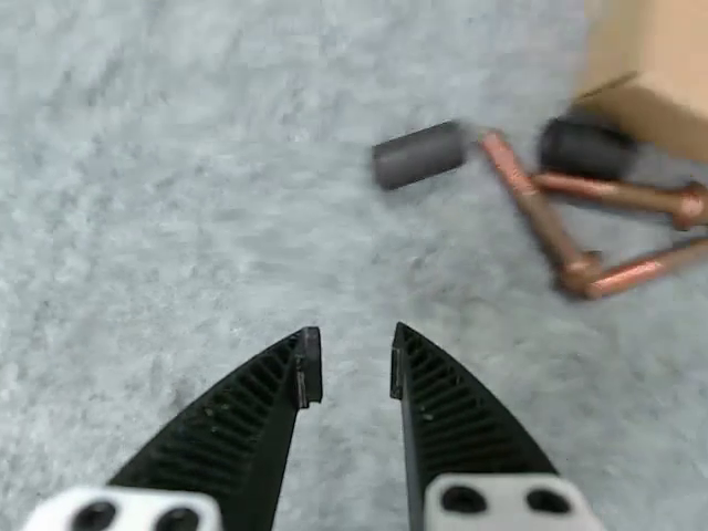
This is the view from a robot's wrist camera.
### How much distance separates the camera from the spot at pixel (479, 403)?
101 mm

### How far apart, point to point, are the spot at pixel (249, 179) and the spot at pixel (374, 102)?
59 mm

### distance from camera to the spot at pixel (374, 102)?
202 mm

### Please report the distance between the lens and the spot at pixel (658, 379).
221 mm

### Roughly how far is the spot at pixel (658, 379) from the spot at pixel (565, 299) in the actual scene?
57 mm

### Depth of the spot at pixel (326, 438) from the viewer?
210 mm

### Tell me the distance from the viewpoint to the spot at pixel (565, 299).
215 mm

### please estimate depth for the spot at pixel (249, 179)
199 mm

